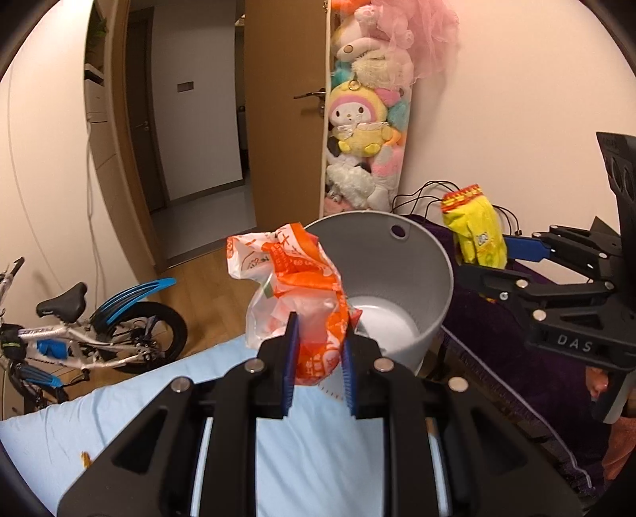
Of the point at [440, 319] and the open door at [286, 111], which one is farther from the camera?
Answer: the open door at [286, 111]
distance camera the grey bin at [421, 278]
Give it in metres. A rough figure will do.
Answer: ~0.37 metres
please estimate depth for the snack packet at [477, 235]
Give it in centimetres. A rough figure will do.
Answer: ~13 centimetres
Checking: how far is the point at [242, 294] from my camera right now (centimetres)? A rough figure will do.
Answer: ~133 centimetres
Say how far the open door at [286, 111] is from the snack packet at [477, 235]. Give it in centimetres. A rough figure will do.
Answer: ~110 centimetres
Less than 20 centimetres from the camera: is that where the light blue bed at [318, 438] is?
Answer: no
